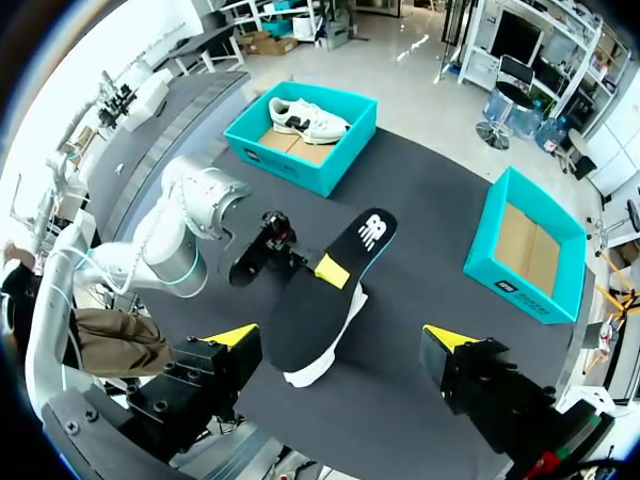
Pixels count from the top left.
<question>Please report how much more distance separates the camera from point (267, 64) than from the insole at pixel (331, 294). Reply in plain English.</question>
<answer>The gap is 2.132 m.</answer>
<question>How far back from the lens is point (376, 166)? Reply in plain English.</question>
<answer>That's 0.626 m.</answer>
<question>the camera and point (458, 141) less than 4 m apart? (yes/no)</question>
<answer>Yes</answer>
<question>What is the Euclidean distance between the insole at pixel (331, 294) and point (265, 362)? Reply in plain English.</question>
<answer>About 0.381 m, straight-line.</answer>
<question>What's the distance to point (227, 169) from the camera position? Reply in plain English.</question>
<answer>It's 0.727 m away.</answer>
<question>Is point (265, 362) or point (294, 346) the nearer one? Reply in plain English.</question>
<answer>Point (294, 346) is closer to the camera.</answer>
